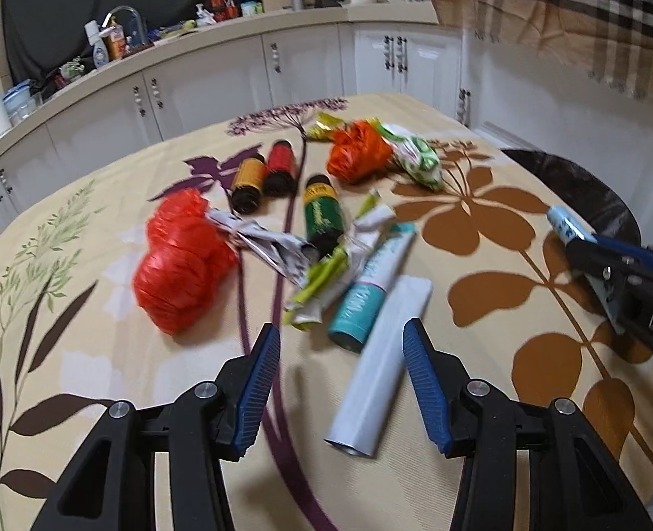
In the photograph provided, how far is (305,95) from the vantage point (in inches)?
41.28

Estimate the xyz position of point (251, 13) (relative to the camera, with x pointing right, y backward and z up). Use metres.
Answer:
(-0.407, -1.142, 1.275)

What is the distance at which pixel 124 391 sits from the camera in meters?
0.13

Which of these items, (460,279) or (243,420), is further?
(460,279)

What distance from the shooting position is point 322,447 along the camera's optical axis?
0.348 ft

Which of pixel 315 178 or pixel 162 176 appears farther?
pixel 162 176

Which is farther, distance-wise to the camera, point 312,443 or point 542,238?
point 542,238

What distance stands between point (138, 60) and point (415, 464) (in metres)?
1.16

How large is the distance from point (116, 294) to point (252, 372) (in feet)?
0.49

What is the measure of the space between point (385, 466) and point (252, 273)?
125 mm

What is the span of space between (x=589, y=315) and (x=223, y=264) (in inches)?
8.24

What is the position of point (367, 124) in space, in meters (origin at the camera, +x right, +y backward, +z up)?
(0.032, -0.223, 0.111)

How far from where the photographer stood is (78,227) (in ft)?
0.82

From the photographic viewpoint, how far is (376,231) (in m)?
0.17

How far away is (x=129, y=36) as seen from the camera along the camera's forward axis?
94.7cm

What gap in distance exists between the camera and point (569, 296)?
0.436ft

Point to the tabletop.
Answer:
[87, 392]

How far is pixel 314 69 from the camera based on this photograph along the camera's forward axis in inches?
38.78
